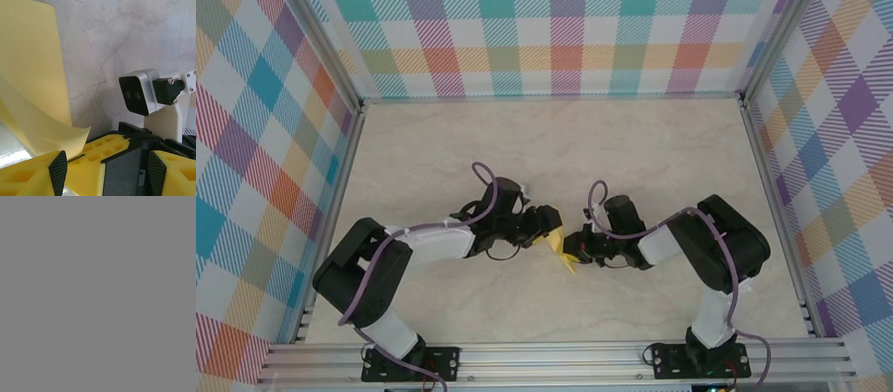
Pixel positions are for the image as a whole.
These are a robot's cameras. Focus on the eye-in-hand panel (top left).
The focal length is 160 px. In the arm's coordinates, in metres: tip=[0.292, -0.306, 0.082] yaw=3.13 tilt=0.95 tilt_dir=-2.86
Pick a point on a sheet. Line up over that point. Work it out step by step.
Sheet: at (22, 73)
Where the gripper would land: (46, 133)
Error right in the image ≈ -0.012 m
Error up in the image ≈ 0.048 m
Image right, in the arm's axes = (cos(yaw), sin(yaw)) = (cos(3.13), sin(3.13)) = (-1.000, 0.012)
Image up, in the arm's axes = (-sin(yaw), cos(yaw)) = (-0.012, -1.000)
Move = error right × image right + error up × image up = -0.012 × (-1.000, 0.012) + 0.048 × (-0.012, -1.000) = (0.011, -0.048) m
Goal = tip + move = (0.292, -0.306) + (0.011, -0.048) = (0.303, -0.354) m
Distance to move = √(0.011² + (-0.048)²) = 0.049 m
Lined up to begin with (within 0.02 m)? 0.049 ≥ 0.02, so no
